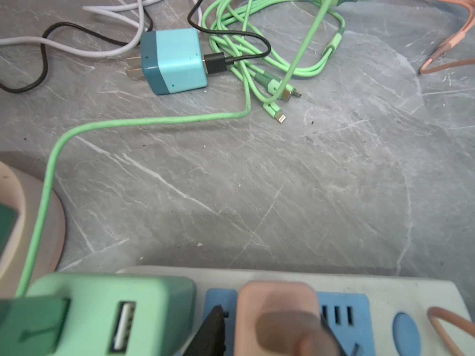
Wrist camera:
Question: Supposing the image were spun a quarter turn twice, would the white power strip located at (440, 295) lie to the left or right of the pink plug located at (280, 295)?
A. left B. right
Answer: A. left

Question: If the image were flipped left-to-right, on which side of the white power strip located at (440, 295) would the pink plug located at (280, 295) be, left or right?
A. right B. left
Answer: A. right

